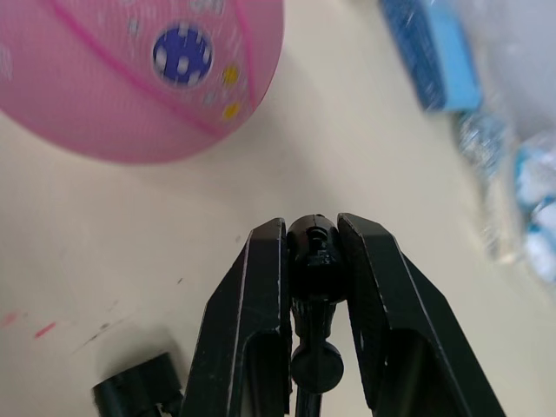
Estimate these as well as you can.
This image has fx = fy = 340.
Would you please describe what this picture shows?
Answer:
A black gripper with a shiny black part between its two fingers is over a pale surface, with a rounded pink object at the upper left, a small black piece at the lower left, and blurry blue and clear items at the right.
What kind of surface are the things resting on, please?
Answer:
A pale, off-white surface with a few marks.
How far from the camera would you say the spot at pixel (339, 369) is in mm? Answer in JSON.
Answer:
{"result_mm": 93}
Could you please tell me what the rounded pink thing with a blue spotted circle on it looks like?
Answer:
It looks like a smooth, rounded pink object, possibly a ball or balloon, decorated with darker pink lines and small colored circles.
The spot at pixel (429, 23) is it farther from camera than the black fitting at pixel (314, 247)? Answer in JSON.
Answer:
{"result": true}
